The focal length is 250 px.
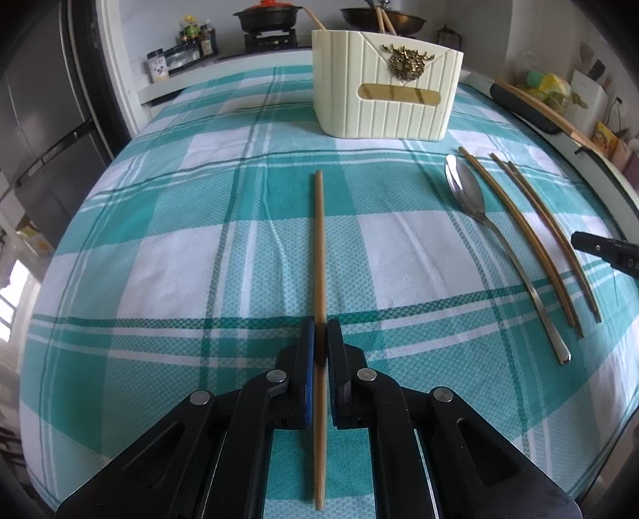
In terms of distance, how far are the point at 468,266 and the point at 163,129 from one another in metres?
0.470

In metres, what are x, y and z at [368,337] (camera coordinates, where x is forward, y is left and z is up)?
(0.125, -0.027, -0.038)

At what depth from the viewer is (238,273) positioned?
0.487ft

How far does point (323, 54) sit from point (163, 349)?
0.282m

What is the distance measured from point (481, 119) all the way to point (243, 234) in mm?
482

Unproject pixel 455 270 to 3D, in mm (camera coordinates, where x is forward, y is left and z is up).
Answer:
(146, -92, -4)

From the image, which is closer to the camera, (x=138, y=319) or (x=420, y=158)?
(x=138, y=319)

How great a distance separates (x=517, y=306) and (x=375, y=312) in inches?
4.21

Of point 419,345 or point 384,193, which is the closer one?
point 419,345

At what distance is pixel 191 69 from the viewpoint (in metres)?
0.491

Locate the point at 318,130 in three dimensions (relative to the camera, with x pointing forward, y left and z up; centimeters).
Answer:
(26.1, -0.2, 15.7)

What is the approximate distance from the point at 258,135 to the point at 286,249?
181 mm

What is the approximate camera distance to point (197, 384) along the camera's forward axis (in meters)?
0.109

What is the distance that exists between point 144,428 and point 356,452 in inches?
4.51

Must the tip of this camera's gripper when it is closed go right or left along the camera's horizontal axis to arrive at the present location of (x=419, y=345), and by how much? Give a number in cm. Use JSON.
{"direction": "right", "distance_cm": 5.5}

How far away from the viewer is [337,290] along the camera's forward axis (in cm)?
14.2

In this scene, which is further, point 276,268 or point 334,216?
point 334,216

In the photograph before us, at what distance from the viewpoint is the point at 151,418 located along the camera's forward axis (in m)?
0.094

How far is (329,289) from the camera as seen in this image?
142 mm

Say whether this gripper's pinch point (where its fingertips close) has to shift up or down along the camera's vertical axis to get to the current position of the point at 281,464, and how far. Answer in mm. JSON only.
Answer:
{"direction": "down", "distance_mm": 59}

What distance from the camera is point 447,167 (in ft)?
0.605

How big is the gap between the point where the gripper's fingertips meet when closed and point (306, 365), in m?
0.050

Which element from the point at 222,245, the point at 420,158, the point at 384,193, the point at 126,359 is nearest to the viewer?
the point at 126,359

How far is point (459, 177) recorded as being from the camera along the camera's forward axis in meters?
0.180

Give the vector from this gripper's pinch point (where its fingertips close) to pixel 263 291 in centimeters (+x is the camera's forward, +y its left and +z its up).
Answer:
(1.1, 3.1, 1.9)

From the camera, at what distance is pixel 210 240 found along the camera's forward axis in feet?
0.545

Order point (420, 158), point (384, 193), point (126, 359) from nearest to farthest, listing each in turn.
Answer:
point (126, 359), point (384, 193), point (420, 158)
